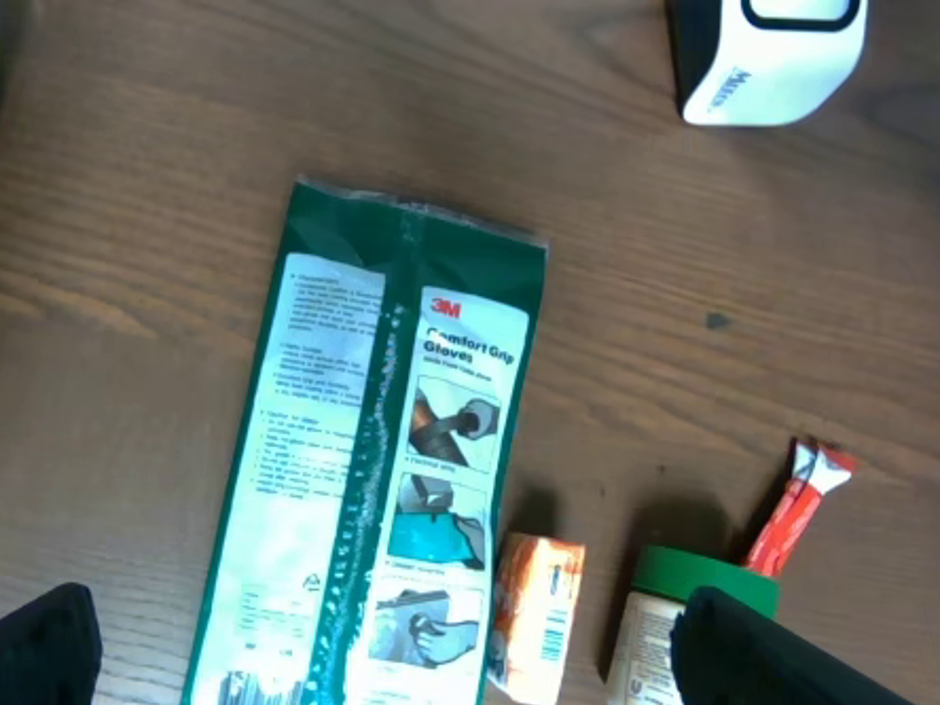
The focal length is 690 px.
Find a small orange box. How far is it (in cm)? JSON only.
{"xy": [538, 559], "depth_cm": 32.3}
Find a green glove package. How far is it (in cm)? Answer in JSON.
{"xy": [337, 665], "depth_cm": 31.0}
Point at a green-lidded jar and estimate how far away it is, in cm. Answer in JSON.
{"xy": [676, 572], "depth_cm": 34.7}
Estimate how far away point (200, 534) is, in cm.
35.4
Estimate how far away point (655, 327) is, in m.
0.41
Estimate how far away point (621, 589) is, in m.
0.38
